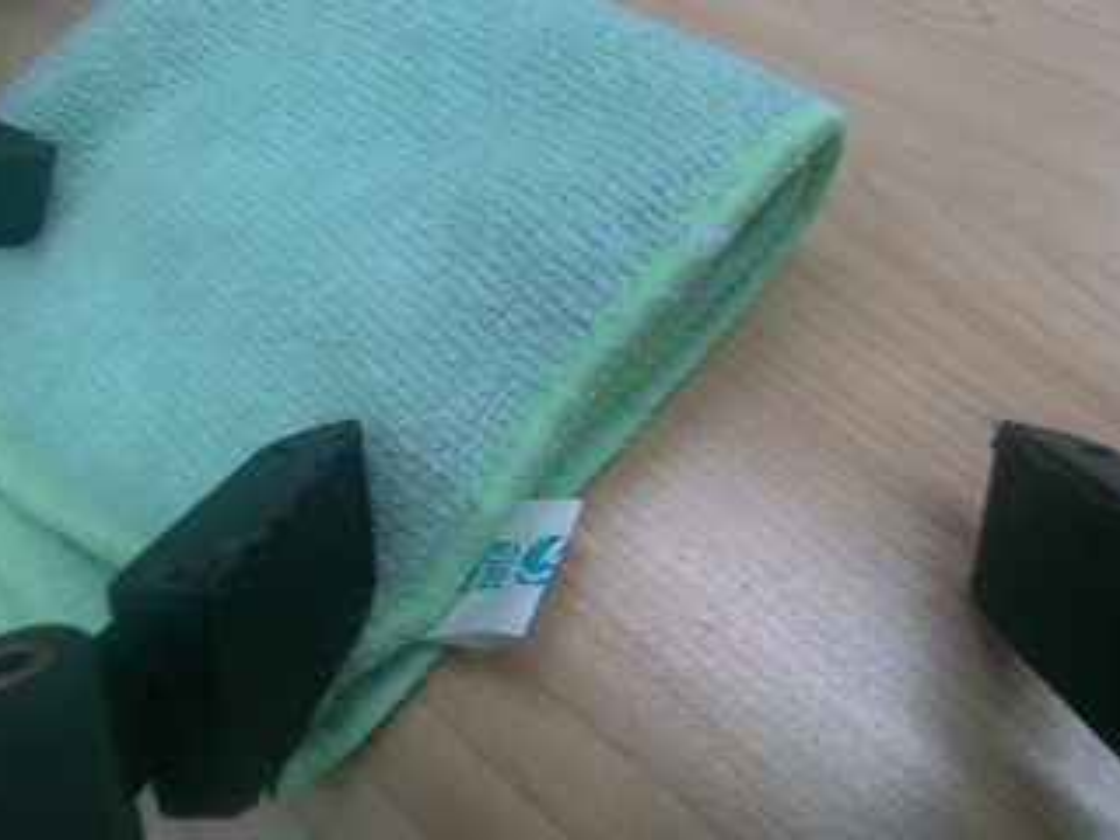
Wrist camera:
The object referred to as the small white tag is roughly 2 centimeters long.
The actual distance between the green towel at (425, 218) and the small white tag at (481, 624) is close to 5 centimeters.
